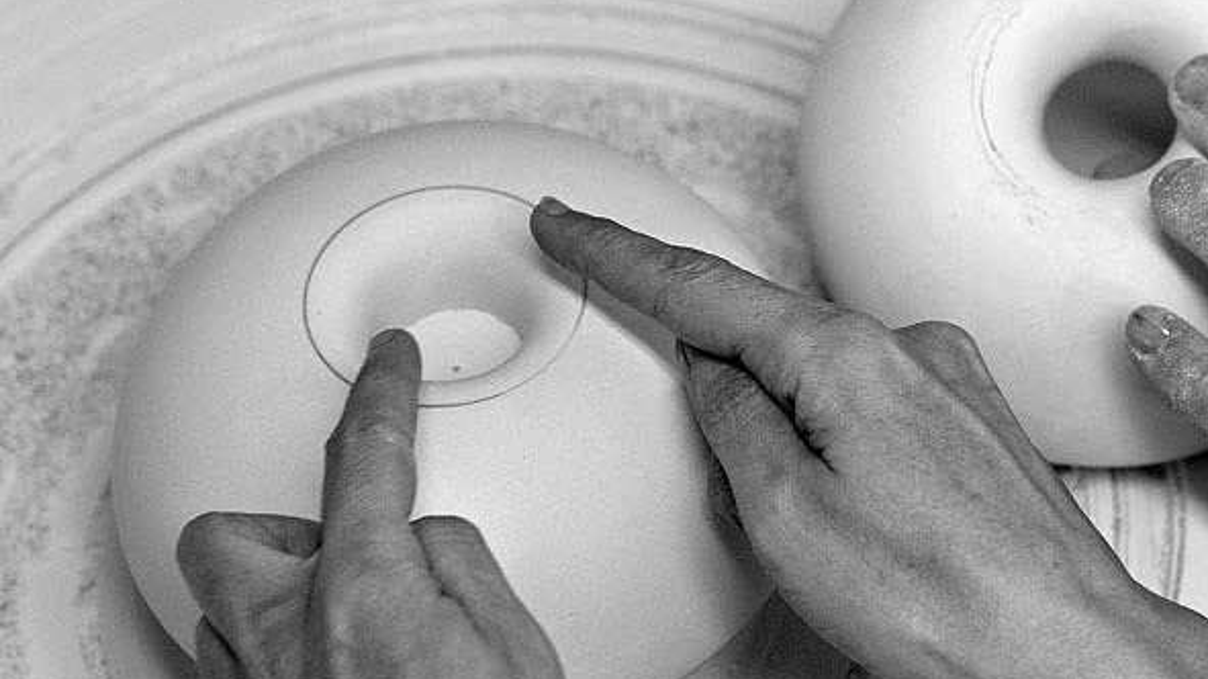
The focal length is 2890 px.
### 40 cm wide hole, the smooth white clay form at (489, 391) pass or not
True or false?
true

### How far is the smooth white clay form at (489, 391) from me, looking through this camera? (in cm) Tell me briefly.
Roughly 81.2 cm.

